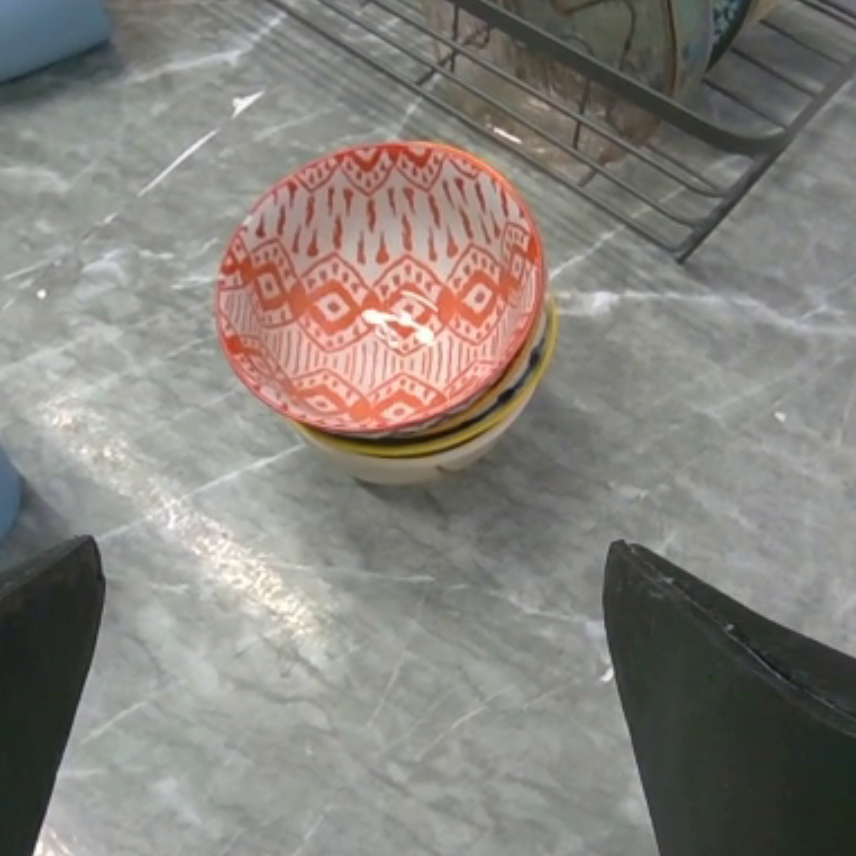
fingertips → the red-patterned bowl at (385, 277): 23 centimeters
